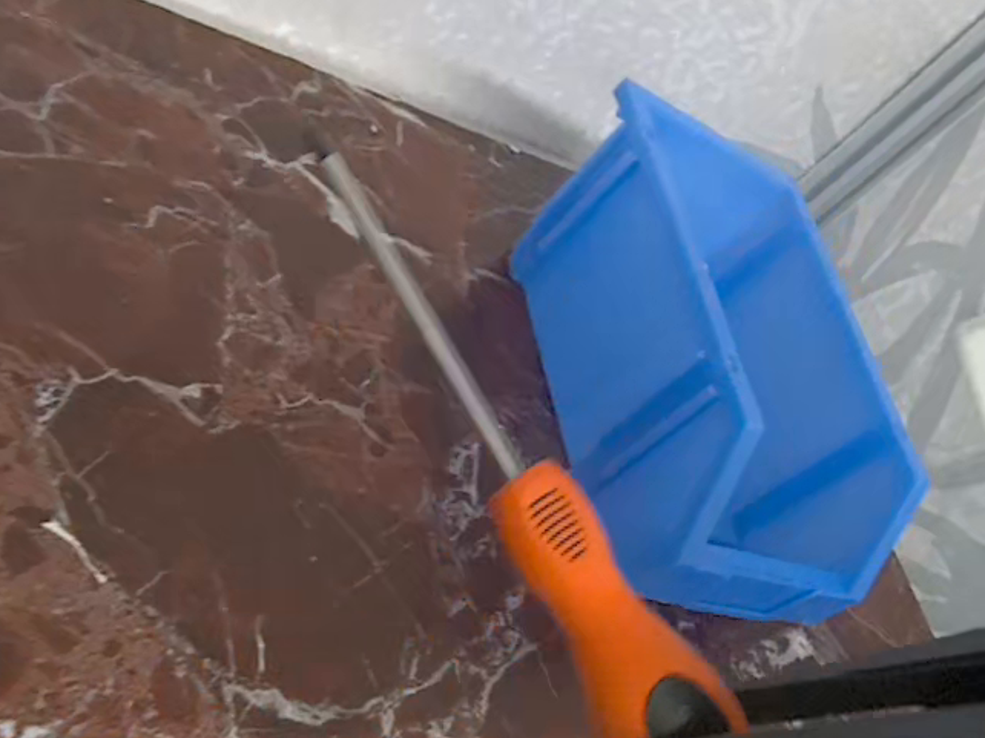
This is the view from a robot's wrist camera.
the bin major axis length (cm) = 26.2
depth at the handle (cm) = 24.3
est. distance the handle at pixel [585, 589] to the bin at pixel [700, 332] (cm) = 25.9
